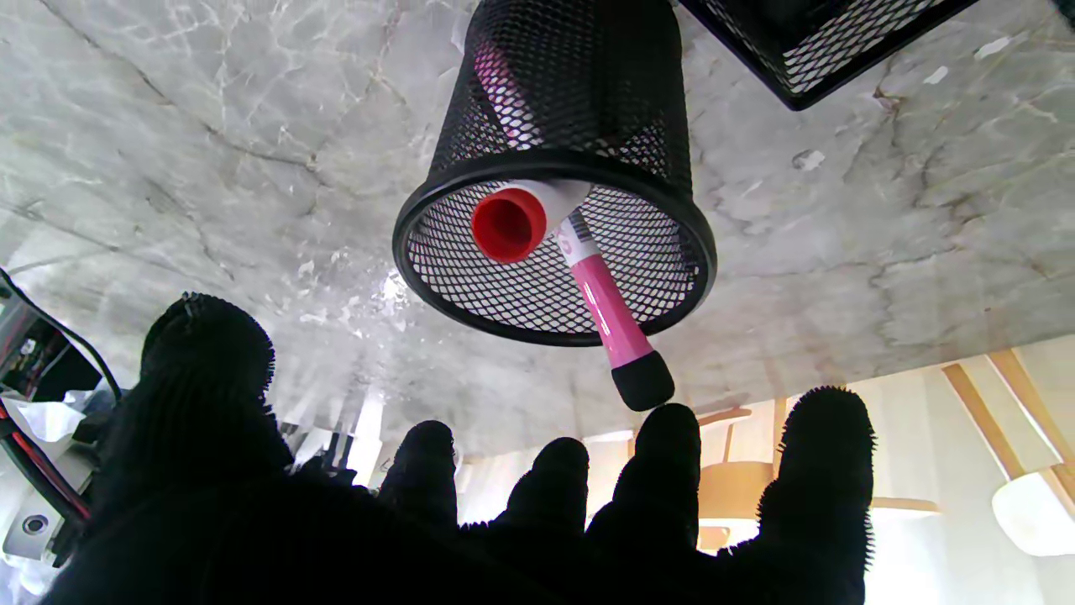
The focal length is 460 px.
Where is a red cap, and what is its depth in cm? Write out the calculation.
Position in the image: (509, 213)
Edges: (481, 250), (537, 198)
Size in pixels = √((537 − 481)² + (250 − 198)²) = 76 px
Real size ≈ 1.5 cm
Distance from the camera = focal length × real size / size in pixels = 460 × 1.5 / 76 = 9.1 cm
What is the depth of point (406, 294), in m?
0.36
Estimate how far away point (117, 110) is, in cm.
22.5
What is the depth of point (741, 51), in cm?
12.3
